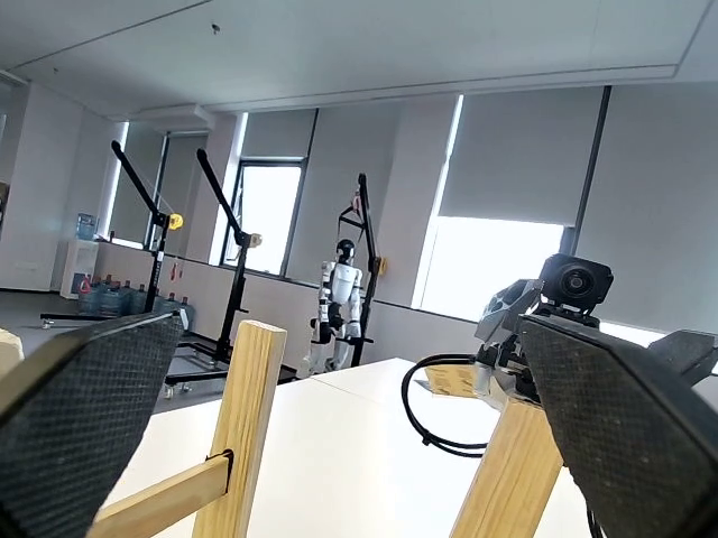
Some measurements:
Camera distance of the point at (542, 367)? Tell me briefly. Approximately 85 mm.
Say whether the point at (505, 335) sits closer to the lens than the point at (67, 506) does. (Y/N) N.
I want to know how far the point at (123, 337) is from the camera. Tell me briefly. The point at (123, 337) sits about 72 mm away.
